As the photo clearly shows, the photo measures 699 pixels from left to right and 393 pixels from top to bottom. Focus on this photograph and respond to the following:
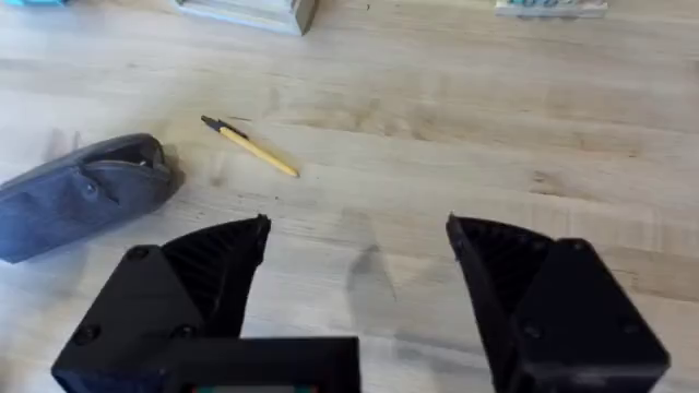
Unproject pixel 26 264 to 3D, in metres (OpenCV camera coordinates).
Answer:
(-0.402, 0.091, 0.490)

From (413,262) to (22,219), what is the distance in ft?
1.383

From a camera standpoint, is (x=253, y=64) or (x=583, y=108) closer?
(x=583, y=108)

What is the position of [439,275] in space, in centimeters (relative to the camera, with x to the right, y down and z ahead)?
(9.4, 9.3, 43.8)

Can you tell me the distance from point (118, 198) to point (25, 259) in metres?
0.151

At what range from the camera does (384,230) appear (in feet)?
1.490

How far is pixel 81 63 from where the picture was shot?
21.32 inches

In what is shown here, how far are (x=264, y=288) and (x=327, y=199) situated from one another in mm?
124

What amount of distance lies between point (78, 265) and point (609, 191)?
625 mm

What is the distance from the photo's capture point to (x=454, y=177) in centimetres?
46.0

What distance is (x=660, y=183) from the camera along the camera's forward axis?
437 millimetres

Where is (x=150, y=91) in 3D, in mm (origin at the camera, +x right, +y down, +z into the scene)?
(-266, -131, 523)

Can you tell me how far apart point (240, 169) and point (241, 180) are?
14 millimetres

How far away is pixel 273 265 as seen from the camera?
45.8 centimetres

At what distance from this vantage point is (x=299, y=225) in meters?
0.465

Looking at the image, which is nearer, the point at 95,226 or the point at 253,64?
the point at 95,226

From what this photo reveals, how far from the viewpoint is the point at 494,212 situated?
44.8 centimetres

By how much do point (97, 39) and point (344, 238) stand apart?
0.439 m

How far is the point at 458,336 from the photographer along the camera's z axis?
0.423 meters

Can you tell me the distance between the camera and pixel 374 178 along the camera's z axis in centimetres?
46.8
